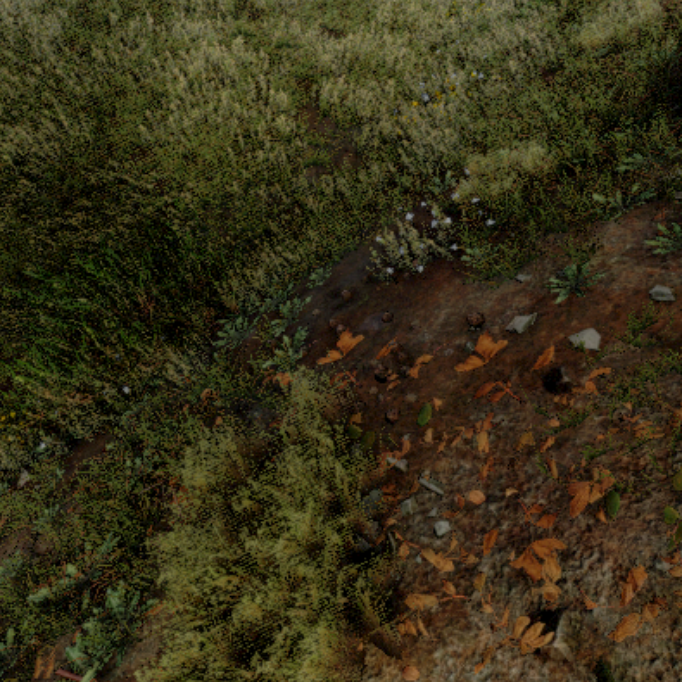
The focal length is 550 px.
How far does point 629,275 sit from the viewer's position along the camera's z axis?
2.05 meters

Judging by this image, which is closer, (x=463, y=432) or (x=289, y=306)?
(x=463, y=432)

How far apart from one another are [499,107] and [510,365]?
2471 mm

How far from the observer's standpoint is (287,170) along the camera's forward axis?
13.7ft

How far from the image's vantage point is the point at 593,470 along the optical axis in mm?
1476

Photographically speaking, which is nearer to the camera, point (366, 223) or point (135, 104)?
point (366, 223)

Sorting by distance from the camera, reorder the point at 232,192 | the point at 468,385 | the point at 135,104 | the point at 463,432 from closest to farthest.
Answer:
the point at 463,432 < the point at 468,385 < the point at 232,192 < the point at 135,104

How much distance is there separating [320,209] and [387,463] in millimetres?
2467

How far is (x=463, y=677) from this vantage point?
4.28 feet

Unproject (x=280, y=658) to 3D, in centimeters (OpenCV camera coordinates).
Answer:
(-17, 94, 157)

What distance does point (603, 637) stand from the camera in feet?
3.90

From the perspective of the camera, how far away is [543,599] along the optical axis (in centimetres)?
133

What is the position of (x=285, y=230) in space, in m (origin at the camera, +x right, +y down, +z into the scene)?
(-0.35, -0.75, 4.09)

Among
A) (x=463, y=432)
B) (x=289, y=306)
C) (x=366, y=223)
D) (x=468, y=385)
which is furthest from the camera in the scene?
(x=366, y=223)

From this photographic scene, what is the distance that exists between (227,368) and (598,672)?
2.57 meters

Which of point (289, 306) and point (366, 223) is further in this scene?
point (366, 223)

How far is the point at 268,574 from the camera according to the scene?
172cm

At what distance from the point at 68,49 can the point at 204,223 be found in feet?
5.95

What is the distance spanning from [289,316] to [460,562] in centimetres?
205

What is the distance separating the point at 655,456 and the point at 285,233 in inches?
126

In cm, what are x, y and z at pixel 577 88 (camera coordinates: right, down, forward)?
(151, -157, 348)

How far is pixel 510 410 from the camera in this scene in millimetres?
1877

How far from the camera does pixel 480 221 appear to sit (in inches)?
118
